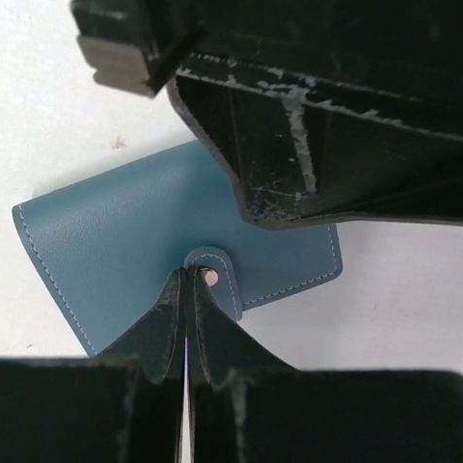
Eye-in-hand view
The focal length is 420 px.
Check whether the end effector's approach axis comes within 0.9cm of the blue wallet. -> no
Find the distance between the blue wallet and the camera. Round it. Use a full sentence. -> By my estimate, the blue wallet is 15cm from the camera.
